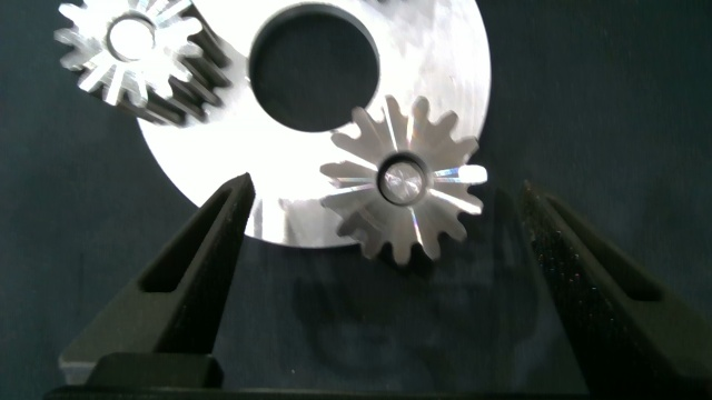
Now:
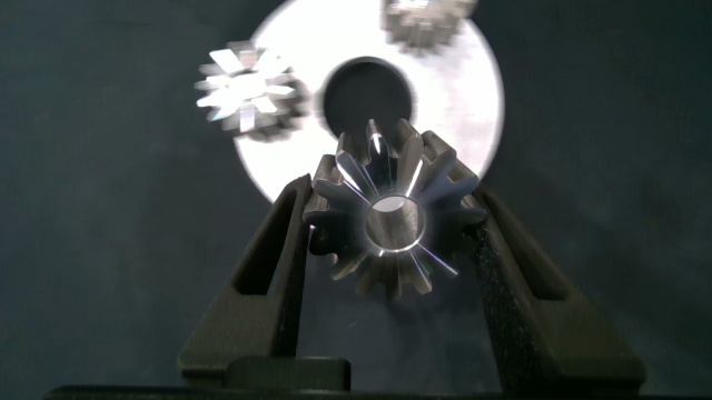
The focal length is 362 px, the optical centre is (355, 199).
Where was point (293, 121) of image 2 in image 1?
[213, 94]
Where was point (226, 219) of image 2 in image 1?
[130, 227]
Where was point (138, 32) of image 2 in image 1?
out of view
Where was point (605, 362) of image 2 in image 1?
on the gripper
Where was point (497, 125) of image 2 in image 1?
[484, 92]
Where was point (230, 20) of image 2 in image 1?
out of view
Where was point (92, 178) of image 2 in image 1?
out of view
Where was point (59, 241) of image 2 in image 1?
out of view
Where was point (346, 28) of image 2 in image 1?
out of view
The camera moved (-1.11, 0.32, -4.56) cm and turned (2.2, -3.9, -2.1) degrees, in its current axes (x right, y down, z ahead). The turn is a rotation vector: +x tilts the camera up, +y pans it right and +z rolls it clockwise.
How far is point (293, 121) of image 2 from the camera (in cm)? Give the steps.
Same point in image 1: (213, 94)
Lens distortion: small
Without the rotation = (213, 94) rotated by (-2.2, 3.9, 2.1) degrees = (246, 107)
Disparity in x = 246 − 293 = -47 px
Pixels from centre = 246 − 355 = -109 px
Depth = (focal length × move right − pixels from centre × move ahead) ÷ disparity = (362 × (-1.11) − (-109) × (-4.56)) ÷ (-47) = (-401.82 − 497.04) ÷ (-47) = -898.86 ÷ (-47) = 19.1 cm
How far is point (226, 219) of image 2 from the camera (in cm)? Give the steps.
Same point in image 1: (130, 227)
Lens distortion: small
Without the rotation = (130, 227) rotated by (-2.2, 3.9, 2.1) degrees = (161, 232)
Disparity in x = 161 − 226 = -65 px
Pixels from centre = 161 − 355 = -194 px
Depth = (focal length × move right − pixels from centre × move ahead) ÷ disparity = (362 × (-1.11) − (-194) × (-4.56)) ÷ (-65) = (-401.82 − 884.64) ÷ (-65) = -1286.46 ÷ (-65) = 19.8 cm
